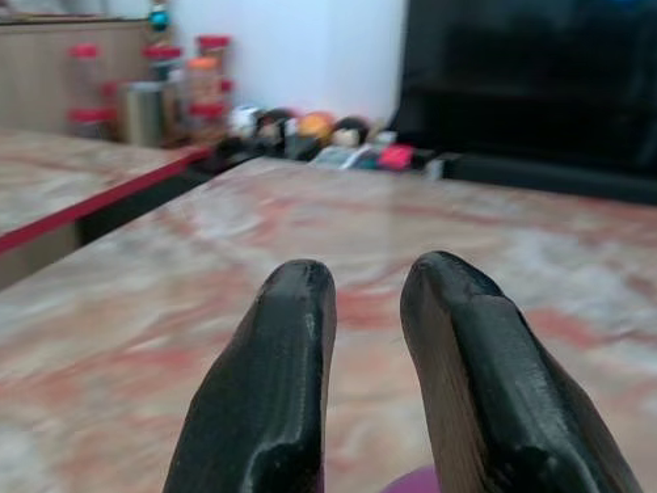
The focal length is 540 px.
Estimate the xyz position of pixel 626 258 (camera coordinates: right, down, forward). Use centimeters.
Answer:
(31.5, 1.3, 55.2)

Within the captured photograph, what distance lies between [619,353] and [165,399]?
13.21 inches

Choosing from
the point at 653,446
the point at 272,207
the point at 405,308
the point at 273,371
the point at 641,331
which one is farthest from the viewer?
the point at 272,207

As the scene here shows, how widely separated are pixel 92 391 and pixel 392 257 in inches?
11.99

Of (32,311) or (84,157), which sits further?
(84,157)

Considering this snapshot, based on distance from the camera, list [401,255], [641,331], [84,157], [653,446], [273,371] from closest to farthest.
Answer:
[273,371]
[653,446]
[641,331]
[401,255]
[84,157]

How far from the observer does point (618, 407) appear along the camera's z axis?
1.139ft

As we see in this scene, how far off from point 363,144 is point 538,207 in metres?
0.727

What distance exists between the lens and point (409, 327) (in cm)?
10.6

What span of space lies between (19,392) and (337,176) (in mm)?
579

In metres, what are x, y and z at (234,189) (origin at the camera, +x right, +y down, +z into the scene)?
(-0.134, -0.081, 0.757)

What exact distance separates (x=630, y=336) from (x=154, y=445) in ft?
1.203

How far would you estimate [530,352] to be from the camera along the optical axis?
0.066 meters

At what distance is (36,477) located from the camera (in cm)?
29.0

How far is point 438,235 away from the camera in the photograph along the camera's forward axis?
23.67 inches

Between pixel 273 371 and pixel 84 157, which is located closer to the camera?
pixel 273 371

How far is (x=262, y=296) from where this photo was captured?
0.276ft

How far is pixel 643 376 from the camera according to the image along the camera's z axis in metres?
0.376

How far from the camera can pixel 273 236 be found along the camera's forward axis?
23.16 inches

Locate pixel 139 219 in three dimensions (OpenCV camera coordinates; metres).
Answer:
(-0.225, -0.032, 0.630)

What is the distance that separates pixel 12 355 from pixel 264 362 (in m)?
0.400

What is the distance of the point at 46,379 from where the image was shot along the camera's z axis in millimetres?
365

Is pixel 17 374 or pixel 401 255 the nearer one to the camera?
pixel 17 374
